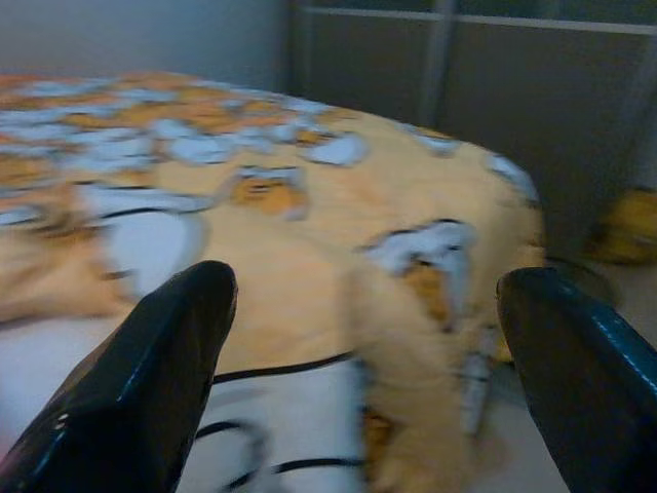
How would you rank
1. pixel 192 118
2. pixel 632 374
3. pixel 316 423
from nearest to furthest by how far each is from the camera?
pixel 632 374 < pixel 316 423 < pixel 192 118

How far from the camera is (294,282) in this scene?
35.8 centimetres

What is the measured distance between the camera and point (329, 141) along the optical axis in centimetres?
73.5

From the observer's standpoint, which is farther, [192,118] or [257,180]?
[192,118]

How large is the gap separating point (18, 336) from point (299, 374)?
211 millimetres

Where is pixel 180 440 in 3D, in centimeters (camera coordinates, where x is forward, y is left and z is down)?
(7.1, 2.6, 3.3)

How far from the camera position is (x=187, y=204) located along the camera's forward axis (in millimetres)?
403

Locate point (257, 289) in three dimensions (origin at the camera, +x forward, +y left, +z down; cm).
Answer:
(35.3, 6.2, 3.4)

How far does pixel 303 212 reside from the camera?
0.506 m

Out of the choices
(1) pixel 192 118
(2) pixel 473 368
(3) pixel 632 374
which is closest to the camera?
(3) pixel 632 374

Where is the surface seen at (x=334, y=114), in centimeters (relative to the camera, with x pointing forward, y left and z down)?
(88.5, -0.9, -28.6)

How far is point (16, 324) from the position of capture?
0.319 metres

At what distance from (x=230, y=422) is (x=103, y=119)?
0.752m

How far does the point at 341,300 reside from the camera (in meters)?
0.359

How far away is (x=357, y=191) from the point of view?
56.8cm

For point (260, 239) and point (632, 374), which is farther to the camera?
point (260, 239)

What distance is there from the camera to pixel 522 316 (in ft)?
0.300

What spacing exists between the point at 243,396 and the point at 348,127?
62.3cm

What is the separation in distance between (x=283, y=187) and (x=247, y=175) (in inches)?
2.34

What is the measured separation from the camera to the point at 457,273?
0.534 meters

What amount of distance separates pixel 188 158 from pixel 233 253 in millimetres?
335

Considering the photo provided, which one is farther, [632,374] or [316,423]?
[316,423]

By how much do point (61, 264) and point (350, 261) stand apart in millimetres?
251
